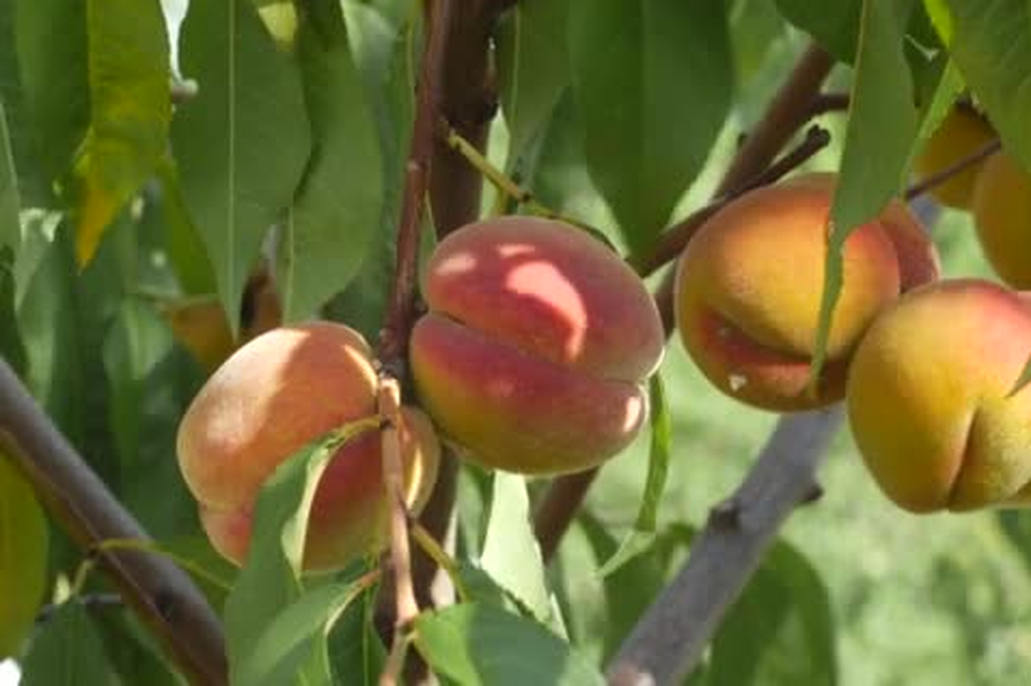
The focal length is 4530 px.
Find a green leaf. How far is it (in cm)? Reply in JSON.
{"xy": [652, 484], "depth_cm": 123.3}
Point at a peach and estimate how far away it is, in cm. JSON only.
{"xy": [285, 421], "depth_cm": 108.9}
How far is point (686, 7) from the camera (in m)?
1.216
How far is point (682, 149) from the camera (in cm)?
121.6
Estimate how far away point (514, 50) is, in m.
1.259
